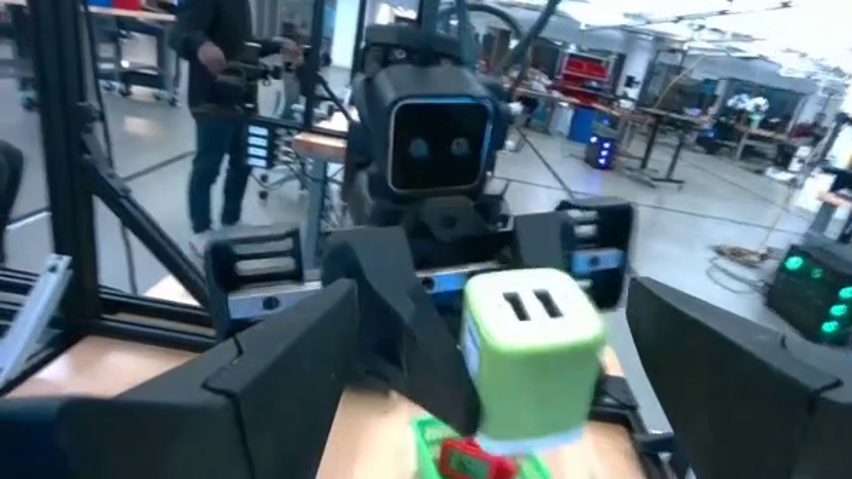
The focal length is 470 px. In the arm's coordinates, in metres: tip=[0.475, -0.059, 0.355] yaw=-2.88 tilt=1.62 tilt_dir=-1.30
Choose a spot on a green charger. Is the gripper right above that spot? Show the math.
Green charger: at (534, 331)
Spot straight below the gripper: (491, 338)
Gap right in the image ~ 0.009 m
Gap up in the image ~ 0.000 m
Image right, in the arm's axes = (cos(yaw), sin(yaw)) = (cos(-2.88), sin(-2.88)) = (-0.966, -0.259)
Image up, in the arm's axes = (-sin(yaw), cos(yaw)) = (0.259, -0.966)
Move = gap right * image right + gap up * image up = 0.009 * (-0.966, -0.259) + 0.000 * (0.259, -0.966) = (-0.009, -0.002) m
Target = tip + move = (0.475, -0.059) + (-0.009, -0.002) = (0.466, -0.061) m
Distance to move = sqrt((-0.009)**2 + (-0.002)**2) = 0.009 m
Lined up (within 0.02 m)? 0.009 < 0.02, so yes
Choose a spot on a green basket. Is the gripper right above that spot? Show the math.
Green basket: at (426, 444)
Spot straight below the gripper: (491, 338)
Gap right in the image ~ 0.018 m (measured parallel to the ground, though from here the point appears left of the landing spot)
Gap up in the image ~ 0.299 m (measured parallel to the ground, though from here the point appears below the landing spot)
Image right, in the arm's axes = (cos(yaw), sin(yaw)) = (cos(-2.88), sin(-2.88)) = (-0.966, -0.259)
Image up, in the arm's axes = (-sin(yaw), cos(yaw)) = (0.259, -0.966)
Move = gap right * image right + gap up * image up = 0.018 * (-0.966, -0.259) + 0.299 * (0.259, -0.966) = (0.060, -0.293) m
Target = tip + move = (0.475, -0.059) + (0.060, -0.293) = (0.535, -0.352) m
Distance to move = sqrt(0.060**2 + (-0.293)**2) = 0.299 m
Lined up (within 0.02 m)? 0.299 >= 0.02, so no
